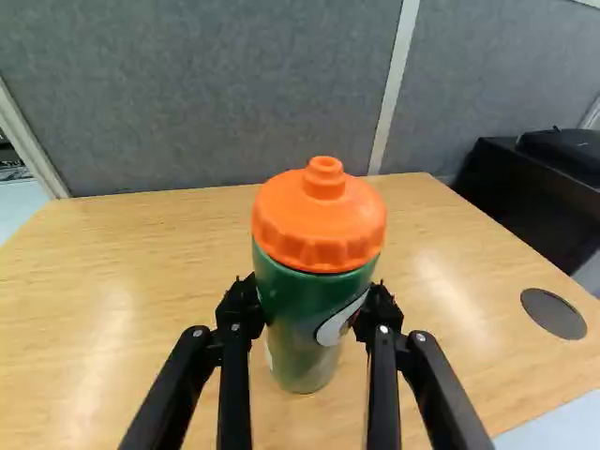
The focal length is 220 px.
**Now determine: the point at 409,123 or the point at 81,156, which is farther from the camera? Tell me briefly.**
My answer is the point at 409,123.

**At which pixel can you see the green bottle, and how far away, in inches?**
298,352, 5.7 in

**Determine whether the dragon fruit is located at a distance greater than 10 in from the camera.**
I can't find the dragon fruit in this picture.

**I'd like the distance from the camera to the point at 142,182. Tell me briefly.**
23.0 in from the camera.

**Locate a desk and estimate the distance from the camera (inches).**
123,282, 14.2 in

